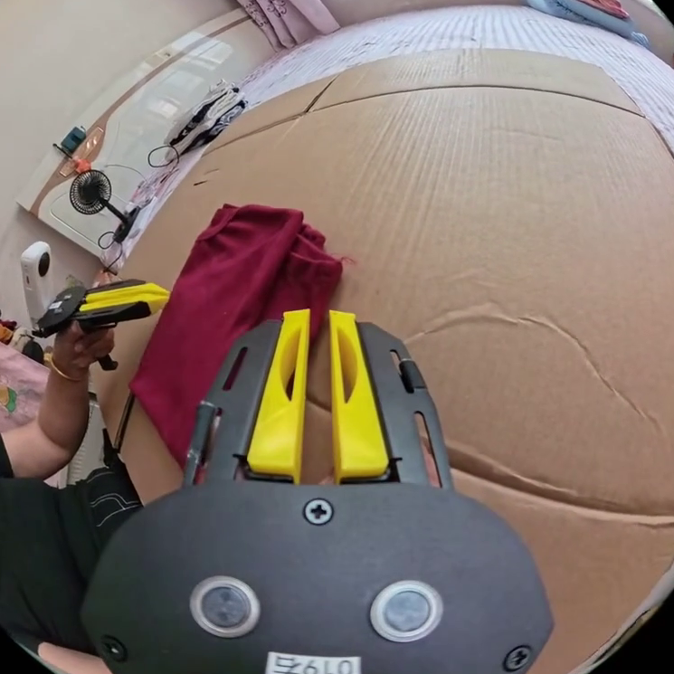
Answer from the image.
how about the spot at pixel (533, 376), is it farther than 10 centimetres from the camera Yep
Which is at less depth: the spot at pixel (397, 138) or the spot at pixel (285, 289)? The spot at pixel (285, 289)
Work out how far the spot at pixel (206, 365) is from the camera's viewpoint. 23.1 centimetres
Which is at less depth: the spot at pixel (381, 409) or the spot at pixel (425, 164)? The spot at pixel (381, 409)
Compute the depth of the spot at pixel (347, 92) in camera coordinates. 38.1 centimetres
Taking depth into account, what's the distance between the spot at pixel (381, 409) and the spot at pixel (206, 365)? 21.0 centimetres
